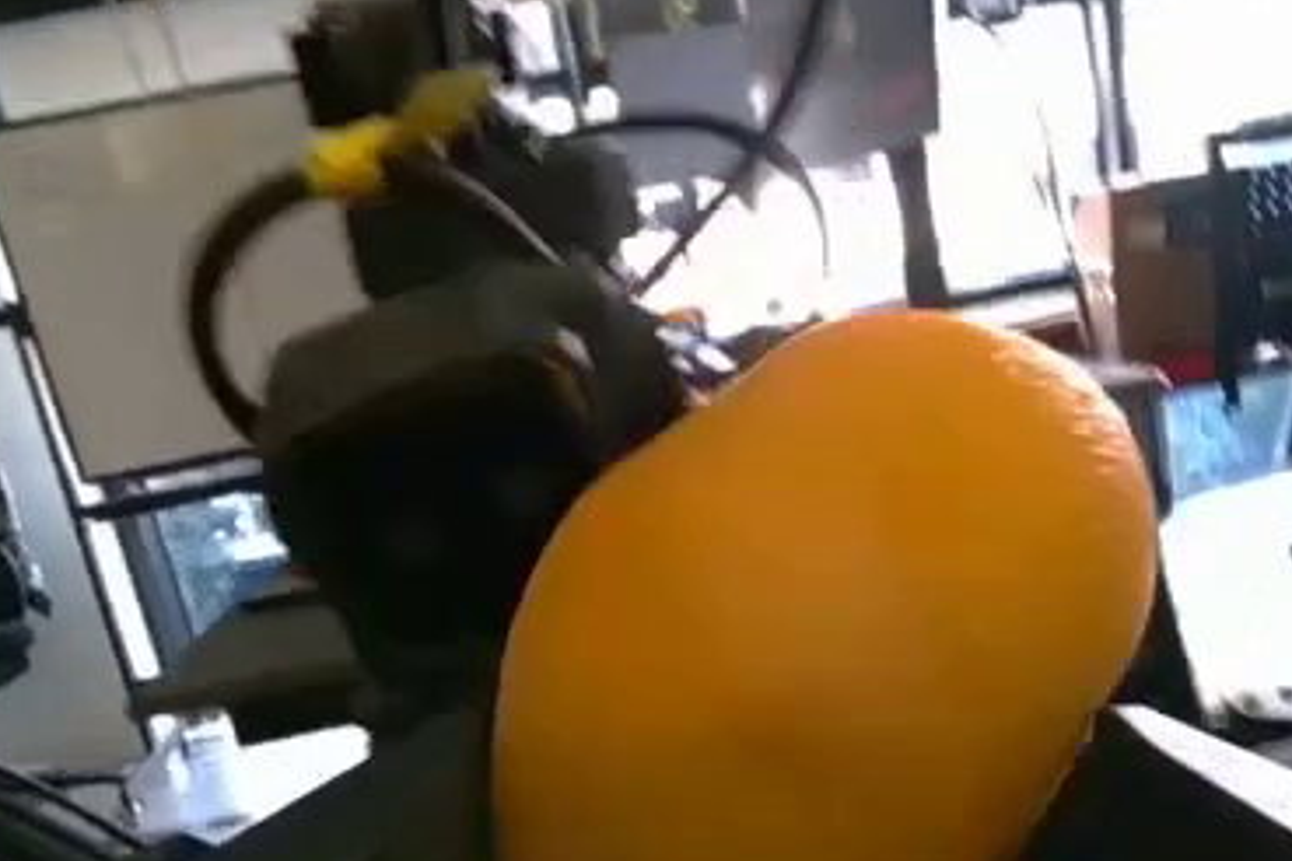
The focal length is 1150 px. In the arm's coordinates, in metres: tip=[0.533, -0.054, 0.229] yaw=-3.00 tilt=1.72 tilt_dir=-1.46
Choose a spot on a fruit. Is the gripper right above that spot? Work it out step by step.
Fruit: at (828, 663)
Where the gripper would land: (814, 760)
Gap right in the image: about 0.002 m
Gap up in the image: about -0.010 m (measured parallel to the ground, though from here the point appears above the landing spot)
Image right, in the arm's axes = (cos(yaw), sin(yaw)) = (cos(-3.00), sin(-3.00)) = (-0.990, -0.141)
Image up, in the arm's axes = (-sin(yaw), cos(yaw)) = (0.141, -0.990)
Move = gap right * image right + gap up * image up = 0.002 * (-0.990, -0.141) + (-0.010) * (0.141, -0.990) = (-0.003, 0.010) m
Target = tip + move = (0.533, -0.054) + (-0.003, 0.010) = (0.530, -0.044) m
Distance to move = sqrt((-0.003)^2 + 0.010^2) = 0.010 m
Lined up (within 0.02 m)? 0.010 < 0.02, so yes
